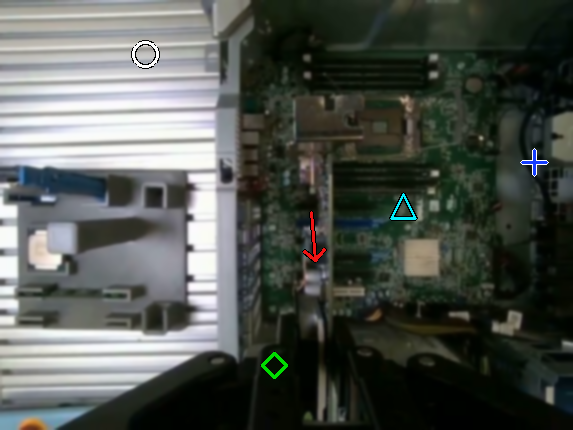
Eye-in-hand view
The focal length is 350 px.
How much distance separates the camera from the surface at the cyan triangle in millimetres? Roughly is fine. Approx. 426 mm.
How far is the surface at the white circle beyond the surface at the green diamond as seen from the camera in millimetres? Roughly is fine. Approx. 348 mm.
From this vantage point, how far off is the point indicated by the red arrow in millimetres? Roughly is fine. Approx. 146 mm.
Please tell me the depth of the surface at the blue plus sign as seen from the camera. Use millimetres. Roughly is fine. Approx. 428 mm.
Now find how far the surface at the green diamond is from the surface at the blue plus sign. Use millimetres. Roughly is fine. Approx. 465 mm.
